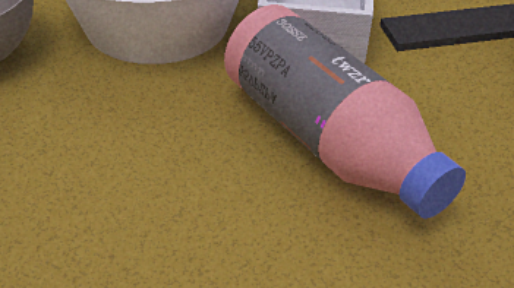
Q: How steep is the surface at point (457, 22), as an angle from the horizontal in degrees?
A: 0°
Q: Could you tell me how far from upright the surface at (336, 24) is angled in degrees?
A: 0°
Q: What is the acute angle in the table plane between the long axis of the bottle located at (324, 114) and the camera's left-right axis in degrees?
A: 55°
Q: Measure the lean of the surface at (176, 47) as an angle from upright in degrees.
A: 19°
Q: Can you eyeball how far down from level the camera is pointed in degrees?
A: 41°
